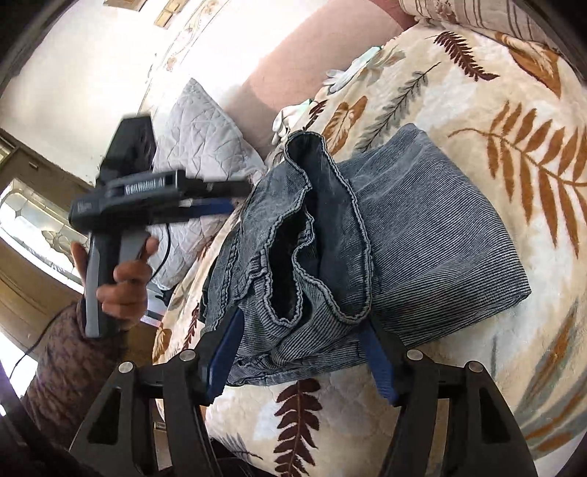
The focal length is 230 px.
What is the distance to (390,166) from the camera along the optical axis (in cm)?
16.9

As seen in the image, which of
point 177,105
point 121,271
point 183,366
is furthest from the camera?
point 177,105

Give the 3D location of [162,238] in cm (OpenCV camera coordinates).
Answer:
(-40.0, -4.1, 59.5)

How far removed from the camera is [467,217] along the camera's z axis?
10.2 centimetres

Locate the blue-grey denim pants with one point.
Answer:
(422, 235)

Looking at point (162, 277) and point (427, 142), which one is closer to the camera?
point (427, 142)

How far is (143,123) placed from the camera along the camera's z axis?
5.55 inches

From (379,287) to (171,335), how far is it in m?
0.613

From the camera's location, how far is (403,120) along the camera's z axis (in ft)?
0.708

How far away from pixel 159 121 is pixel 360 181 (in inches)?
41.12

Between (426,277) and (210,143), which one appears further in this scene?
(210,143)

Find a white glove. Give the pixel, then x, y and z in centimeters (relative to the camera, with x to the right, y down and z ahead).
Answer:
(348, 70), at (12.6, -43.9, 40.5)

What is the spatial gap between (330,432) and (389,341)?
0.370ft

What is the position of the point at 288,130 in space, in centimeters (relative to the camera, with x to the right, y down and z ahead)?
(-1.8, -31.1, 52.1)

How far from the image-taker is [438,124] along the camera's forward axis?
168mm

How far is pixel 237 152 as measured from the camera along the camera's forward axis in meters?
0.471

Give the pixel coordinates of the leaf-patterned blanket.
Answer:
(514, 121)

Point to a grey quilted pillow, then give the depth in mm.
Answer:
(206, 128), 458 mm

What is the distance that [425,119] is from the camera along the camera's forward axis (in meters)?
0.186

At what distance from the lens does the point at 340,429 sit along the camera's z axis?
0.127 meters

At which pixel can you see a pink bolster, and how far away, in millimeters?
(312, 62), 435 millimeters

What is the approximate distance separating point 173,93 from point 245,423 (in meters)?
1.090
